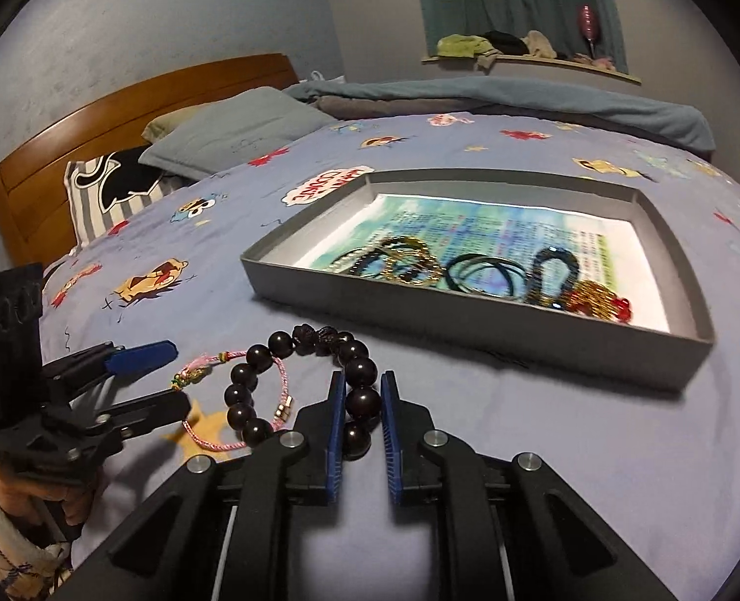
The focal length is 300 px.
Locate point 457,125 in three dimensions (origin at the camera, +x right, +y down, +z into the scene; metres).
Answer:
(0.240, -0.474, 0.697)

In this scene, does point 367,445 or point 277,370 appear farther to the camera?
point 277,370

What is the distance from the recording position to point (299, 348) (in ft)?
0.552

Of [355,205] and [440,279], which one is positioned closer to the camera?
[440,279]

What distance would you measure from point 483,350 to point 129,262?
0.522 meters

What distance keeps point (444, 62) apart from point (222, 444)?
7.967ft

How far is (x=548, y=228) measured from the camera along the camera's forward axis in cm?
21.0

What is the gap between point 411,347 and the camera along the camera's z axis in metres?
0.151

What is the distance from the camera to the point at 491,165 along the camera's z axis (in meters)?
0.383

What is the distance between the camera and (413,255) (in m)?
0.217

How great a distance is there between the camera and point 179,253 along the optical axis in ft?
1.142

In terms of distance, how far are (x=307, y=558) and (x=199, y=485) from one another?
2.19 inches

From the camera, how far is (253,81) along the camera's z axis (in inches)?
47.74

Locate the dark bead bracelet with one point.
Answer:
[359, 375]

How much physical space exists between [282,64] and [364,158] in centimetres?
151.4

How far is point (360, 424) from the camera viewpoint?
0.114 m

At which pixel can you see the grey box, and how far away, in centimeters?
(462, 321), 13.0 centimeters

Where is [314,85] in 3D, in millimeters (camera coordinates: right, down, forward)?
(-250, -1011, 1133)

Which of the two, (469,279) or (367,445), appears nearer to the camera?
(367,445)
